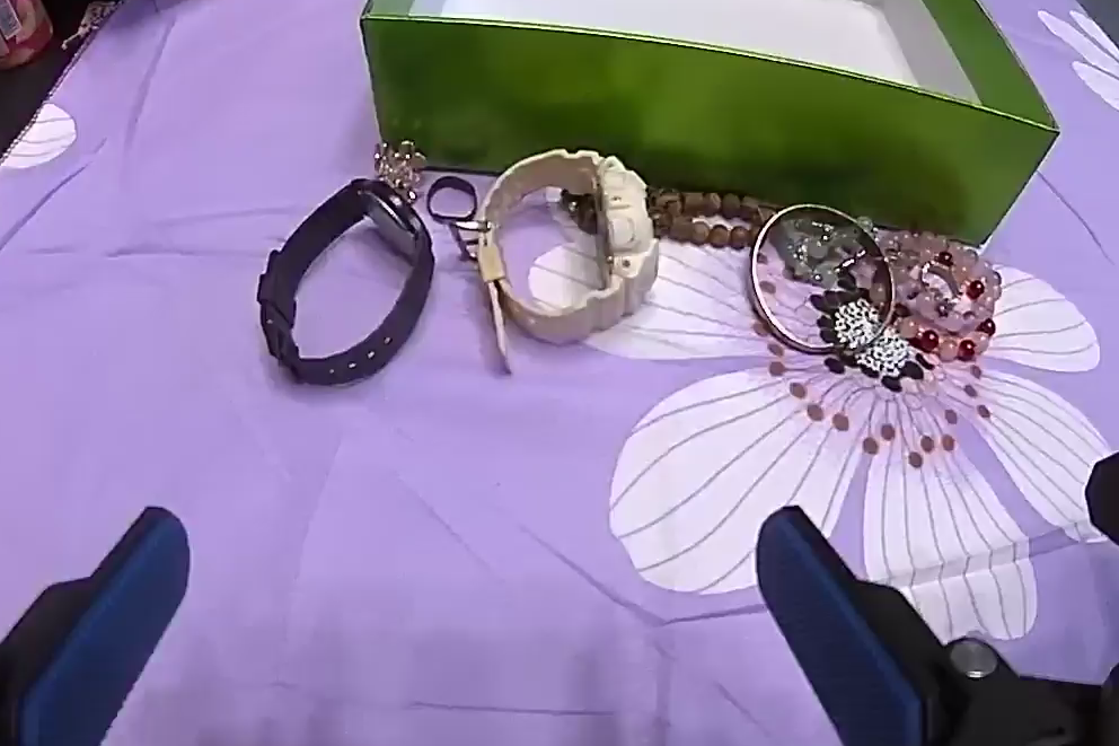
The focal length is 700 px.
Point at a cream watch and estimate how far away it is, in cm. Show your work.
Position in the image: (623, 220)
Opposite edges: (480, 277), (650, 219)
Size in pixels = √((650 - 480)² + (277 - 219)²) = 180 px
True size ≈ 5.8 cm
Distance = focal length · true size / size in pixels = 700 · 5.8 / 180 = 22.6 cm
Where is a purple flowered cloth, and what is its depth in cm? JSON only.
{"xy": [472, 745], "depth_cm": 16.4}
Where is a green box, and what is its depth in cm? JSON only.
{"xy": [716, 27], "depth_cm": 33.7}
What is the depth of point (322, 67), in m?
0.33
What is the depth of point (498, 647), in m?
0.18
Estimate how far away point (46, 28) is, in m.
0.37
